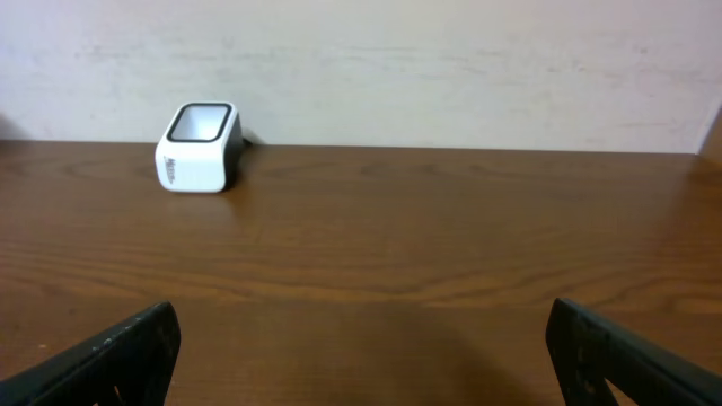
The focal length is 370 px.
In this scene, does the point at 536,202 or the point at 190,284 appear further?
the point at 536,202

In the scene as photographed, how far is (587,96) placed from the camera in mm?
549

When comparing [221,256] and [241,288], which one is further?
[221,256]

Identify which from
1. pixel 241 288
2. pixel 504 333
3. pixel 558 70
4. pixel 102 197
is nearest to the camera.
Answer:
pixel 504 333

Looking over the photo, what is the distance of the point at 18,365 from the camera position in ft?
0.853

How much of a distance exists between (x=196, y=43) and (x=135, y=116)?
0.169 metres

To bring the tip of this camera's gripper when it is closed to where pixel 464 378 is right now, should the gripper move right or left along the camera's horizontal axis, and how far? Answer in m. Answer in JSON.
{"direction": "right", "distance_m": 0.075}

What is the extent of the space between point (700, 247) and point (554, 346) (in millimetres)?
422

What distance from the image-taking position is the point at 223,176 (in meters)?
0.459

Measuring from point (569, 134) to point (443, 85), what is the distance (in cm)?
22.2

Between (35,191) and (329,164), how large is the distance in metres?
0.386

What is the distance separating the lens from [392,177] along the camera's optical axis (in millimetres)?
510

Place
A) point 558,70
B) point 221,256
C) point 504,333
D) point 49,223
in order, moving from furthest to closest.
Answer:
point 558,70, point 49,223, point 221,256, point 504,333

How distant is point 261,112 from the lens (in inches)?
22.88

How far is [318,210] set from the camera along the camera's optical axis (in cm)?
43.8

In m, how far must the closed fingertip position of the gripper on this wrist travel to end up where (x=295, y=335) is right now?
0.208

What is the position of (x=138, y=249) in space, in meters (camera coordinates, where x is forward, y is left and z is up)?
(0.371, 0.224, -0.049)

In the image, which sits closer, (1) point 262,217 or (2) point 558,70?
(1) point 262,217

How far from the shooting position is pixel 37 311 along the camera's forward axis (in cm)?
30.1

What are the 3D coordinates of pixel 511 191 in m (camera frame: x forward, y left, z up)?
(0.478, -0.201, 0.014)

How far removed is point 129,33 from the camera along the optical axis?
526 mm

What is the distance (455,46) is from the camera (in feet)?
1.706

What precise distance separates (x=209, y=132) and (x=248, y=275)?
0.721 feet

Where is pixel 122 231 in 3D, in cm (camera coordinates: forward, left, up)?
(39.7, 25.7, -3.3)

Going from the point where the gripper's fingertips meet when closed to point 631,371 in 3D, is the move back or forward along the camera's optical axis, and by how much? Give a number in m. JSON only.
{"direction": "back", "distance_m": 0.026}

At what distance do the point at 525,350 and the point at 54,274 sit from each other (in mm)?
417

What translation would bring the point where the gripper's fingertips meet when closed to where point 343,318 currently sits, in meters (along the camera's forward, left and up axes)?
(0.204, 0.011, -0.061)
